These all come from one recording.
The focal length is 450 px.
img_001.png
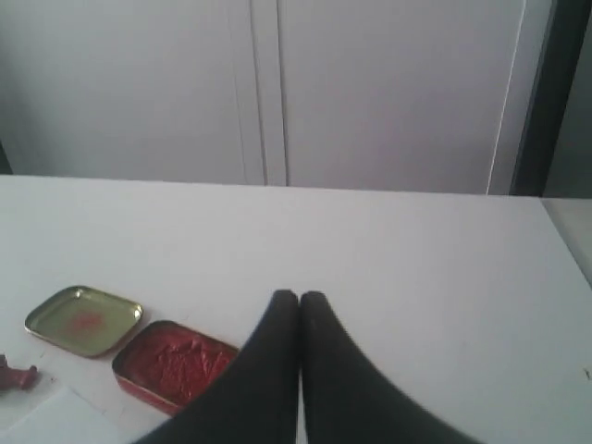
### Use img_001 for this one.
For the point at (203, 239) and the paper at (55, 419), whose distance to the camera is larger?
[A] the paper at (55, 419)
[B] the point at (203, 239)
[B] the point at (203, 239)

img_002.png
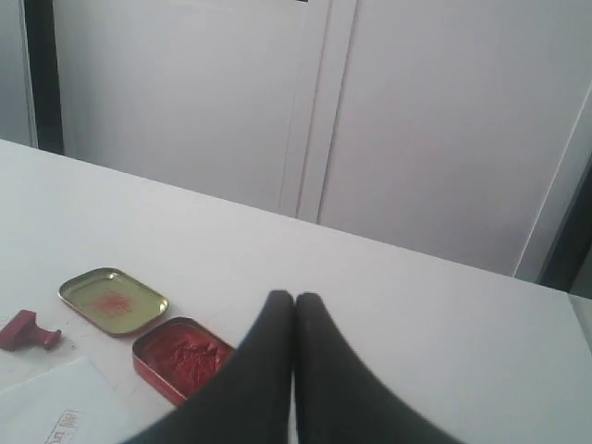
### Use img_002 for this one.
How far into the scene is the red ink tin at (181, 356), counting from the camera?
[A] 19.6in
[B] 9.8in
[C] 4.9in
[A] 19.6in

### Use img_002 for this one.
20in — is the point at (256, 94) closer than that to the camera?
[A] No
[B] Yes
[A] No

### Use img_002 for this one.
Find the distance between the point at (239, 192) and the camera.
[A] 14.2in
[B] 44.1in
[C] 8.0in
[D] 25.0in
[B] 44.1in

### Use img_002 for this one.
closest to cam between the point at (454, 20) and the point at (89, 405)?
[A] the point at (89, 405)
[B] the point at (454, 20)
[A] the point at (89, 405)

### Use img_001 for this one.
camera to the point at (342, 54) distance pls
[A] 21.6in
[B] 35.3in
[B] 35.3in

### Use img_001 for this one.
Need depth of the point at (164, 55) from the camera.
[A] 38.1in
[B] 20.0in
[A] 38.1in

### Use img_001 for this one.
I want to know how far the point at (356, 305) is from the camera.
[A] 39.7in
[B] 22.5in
[B] 22.5in

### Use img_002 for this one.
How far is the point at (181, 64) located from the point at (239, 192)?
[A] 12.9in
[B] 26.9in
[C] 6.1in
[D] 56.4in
[A] 12.9in

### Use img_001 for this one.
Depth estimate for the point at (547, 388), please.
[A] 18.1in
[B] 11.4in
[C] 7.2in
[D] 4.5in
[A] 18.1in

